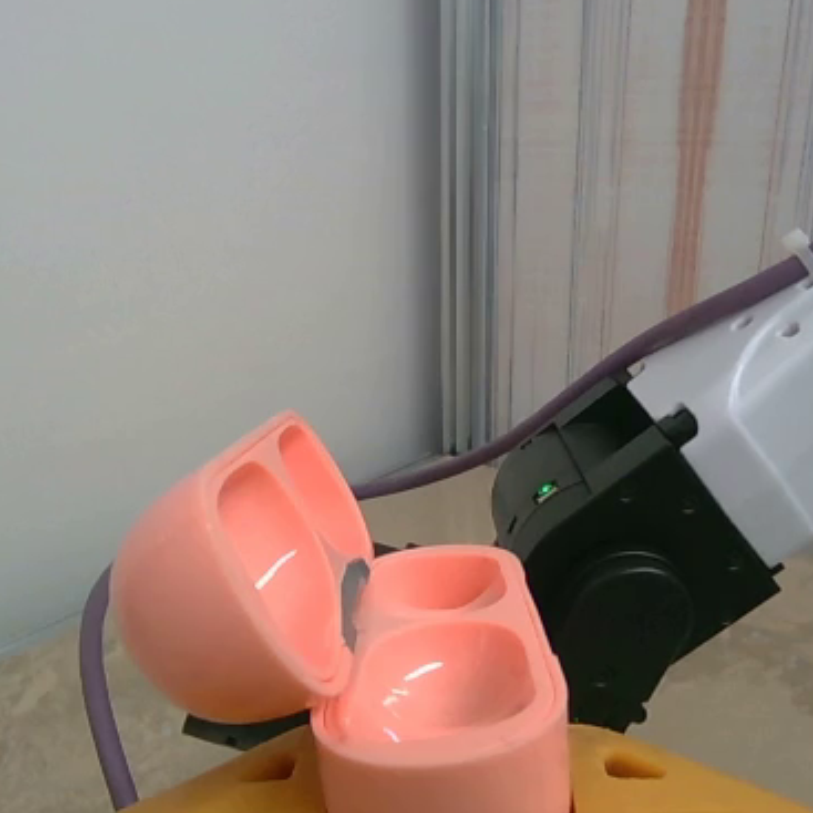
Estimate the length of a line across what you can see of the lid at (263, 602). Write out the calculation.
Real size: about 2.0 cm
Edges: (182, 483), (327, 696)
Apparent size = sqrt((327 - 182)^2 + (696 - 483)^2) = 258 px
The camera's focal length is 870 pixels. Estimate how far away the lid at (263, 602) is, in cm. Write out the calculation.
Distance from the camera = focal length * real size / apparent size = 870 * 2.0 / 258 = 6.7 cm
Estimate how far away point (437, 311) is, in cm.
103.0
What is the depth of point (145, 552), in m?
0.067
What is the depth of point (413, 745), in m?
0.064
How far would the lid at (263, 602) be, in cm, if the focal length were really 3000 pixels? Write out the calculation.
Distance from the camera = focal length * real size / apparent size = 3000 * 2.0 / 258 = 23.3 cm
